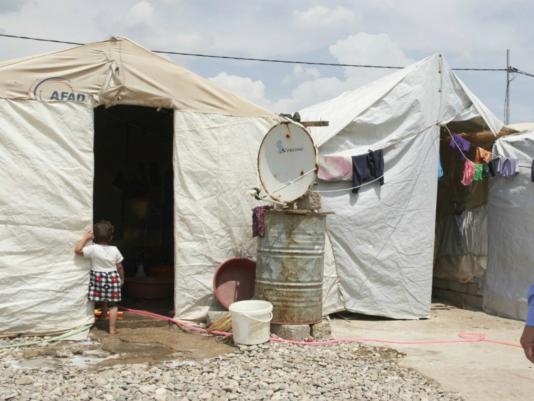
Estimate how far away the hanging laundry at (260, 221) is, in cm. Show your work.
Endpoints: (262, 205), (261, 237)
Physical span ~ 30.0 cm
Apparent span = sqrt((262 - 261)**2 + (237 - 205)**2) = 32 px
Focal length ~ 620 px
Distance from the camera = focal length * physical span / apparent span = 620 * 30.0 / 32 = 581.2 cm
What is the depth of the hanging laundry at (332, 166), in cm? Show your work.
Endpoints: (318, 170), (352, 170)
Physical span ~ 37.2 cm
Apparent span = 352 - 318 = 34 px
Distance from the camera = focal length * physical span / apparent span = 620 * 37.2 / 34 = 678.4 cm
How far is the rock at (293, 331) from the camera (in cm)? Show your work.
Endpoints: (270, 331), (310, 332)
Physical span ~ 36.1 cm
Apparent span = sqrt((310 - 270)**2 + (332 - 331)**2) = 40 px
Distance from the camera = focal length * physical span / apparent span = 620 * 36.1 / 40 = 559.5 cm
